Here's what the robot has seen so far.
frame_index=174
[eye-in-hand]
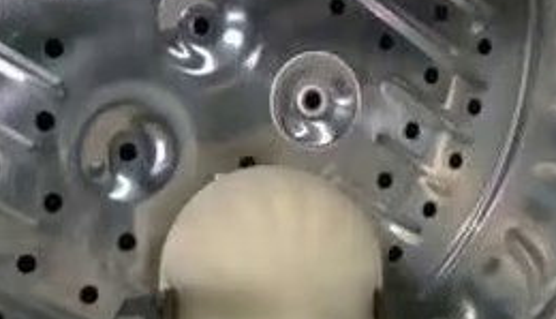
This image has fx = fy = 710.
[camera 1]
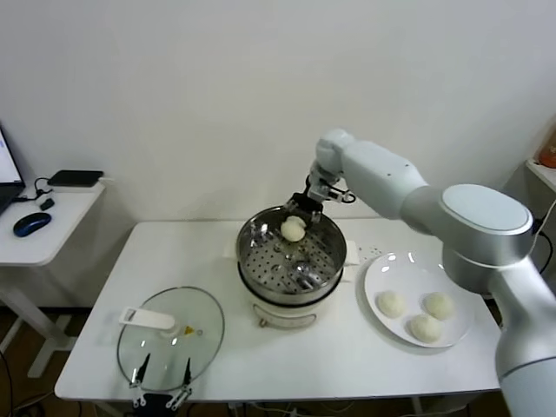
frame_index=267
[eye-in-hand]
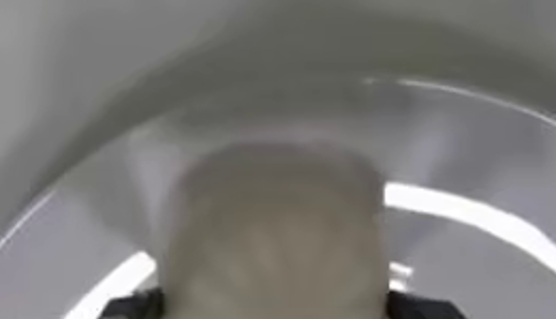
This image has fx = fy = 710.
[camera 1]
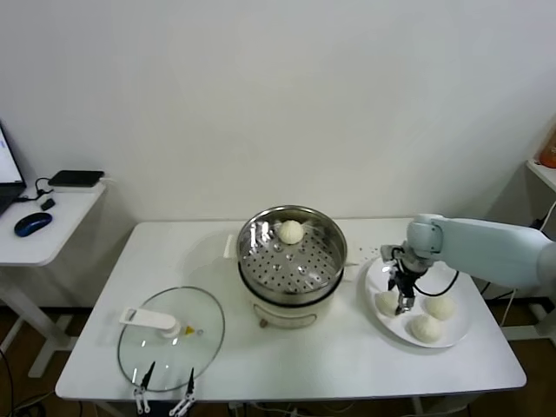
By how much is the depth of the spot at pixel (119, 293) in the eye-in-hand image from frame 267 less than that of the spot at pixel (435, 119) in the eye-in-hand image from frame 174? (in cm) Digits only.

3.8

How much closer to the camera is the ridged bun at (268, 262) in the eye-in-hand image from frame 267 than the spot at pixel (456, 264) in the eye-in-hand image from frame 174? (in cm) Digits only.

5.9

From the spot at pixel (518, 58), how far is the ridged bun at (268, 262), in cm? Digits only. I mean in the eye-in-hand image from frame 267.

11.7

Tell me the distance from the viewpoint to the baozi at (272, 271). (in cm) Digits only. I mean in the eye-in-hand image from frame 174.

23.1

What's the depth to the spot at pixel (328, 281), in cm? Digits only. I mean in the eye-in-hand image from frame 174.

23.1

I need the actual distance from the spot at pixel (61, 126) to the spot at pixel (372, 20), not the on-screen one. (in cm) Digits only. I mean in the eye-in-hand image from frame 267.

11.9

